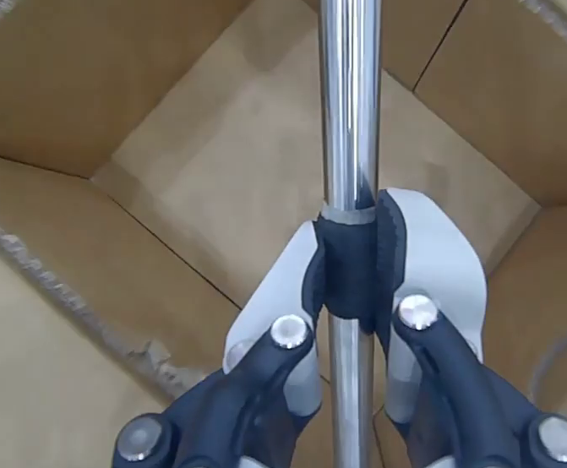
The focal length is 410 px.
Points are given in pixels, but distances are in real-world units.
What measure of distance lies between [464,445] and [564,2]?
17.3cm

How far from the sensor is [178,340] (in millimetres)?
227

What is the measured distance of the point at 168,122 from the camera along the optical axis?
341 millimetres

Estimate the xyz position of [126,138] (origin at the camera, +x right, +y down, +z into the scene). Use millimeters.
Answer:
(-122, -70, 343)

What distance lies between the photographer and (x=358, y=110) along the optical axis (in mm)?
104

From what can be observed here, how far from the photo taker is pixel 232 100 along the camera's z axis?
0.337 m

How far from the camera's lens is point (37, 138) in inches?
10.40

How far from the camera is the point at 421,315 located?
81mm

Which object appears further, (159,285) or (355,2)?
(159,285)

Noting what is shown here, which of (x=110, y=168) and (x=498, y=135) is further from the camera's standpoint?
(x=110, y=168)

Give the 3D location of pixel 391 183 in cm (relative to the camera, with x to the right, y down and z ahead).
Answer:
(8.5, -3.4, 32.1)

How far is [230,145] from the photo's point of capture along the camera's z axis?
0.338m

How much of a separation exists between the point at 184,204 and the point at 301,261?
249 millimetres

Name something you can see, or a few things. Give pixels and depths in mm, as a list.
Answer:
- shiny metal rod (348,8): 94 mm

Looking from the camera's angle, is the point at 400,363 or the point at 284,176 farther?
the point at 284,176

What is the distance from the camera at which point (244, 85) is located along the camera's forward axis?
33.5cm

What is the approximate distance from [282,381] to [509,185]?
0.972ft

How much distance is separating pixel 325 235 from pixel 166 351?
0.400 ft
